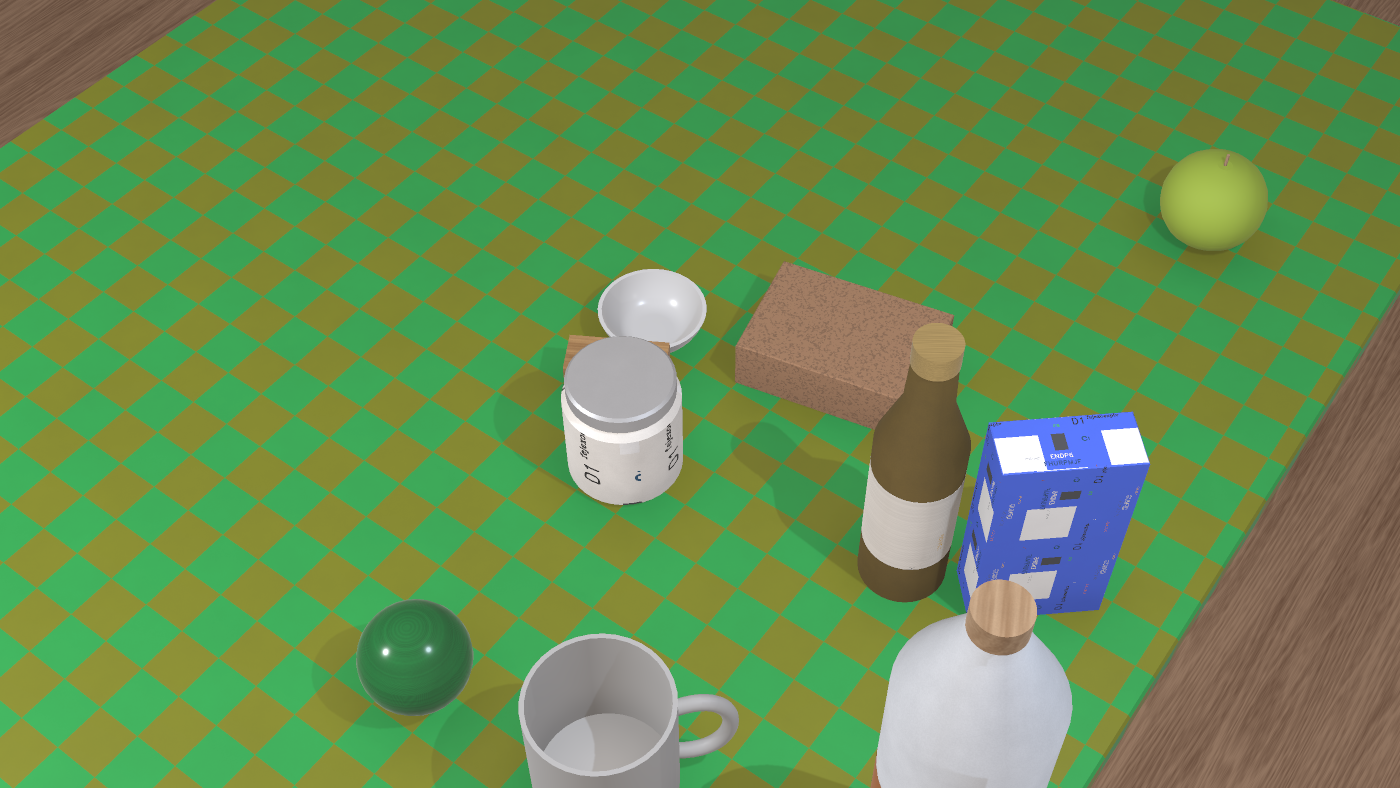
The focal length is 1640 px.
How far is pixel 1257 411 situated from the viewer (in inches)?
47.12

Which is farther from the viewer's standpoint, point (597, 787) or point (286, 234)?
point (286, 234)

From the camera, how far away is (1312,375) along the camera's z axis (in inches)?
47.96

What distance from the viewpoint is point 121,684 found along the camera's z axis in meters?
1.059

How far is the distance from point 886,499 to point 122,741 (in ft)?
1.653

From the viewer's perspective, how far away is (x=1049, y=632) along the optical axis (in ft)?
3.546

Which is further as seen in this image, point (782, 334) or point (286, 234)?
point (286, 234)

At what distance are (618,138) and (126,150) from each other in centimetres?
41.3

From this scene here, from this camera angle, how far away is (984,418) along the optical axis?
119.4 centimetres

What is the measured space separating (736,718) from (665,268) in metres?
0.432

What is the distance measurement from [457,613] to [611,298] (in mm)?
281

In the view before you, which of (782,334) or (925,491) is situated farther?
(782,334)

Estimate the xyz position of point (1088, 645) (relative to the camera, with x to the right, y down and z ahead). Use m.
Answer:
(0.255, 0.165, 1.074)

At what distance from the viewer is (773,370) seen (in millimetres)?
1185

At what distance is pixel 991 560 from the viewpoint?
1030 millimetres

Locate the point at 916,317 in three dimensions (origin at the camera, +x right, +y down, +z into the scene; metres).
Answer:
(0.158, -0.056, 1.198)

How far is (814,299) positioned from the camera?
47.62 inches

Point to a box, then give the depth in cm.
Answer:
(831,344), 118.2 cm
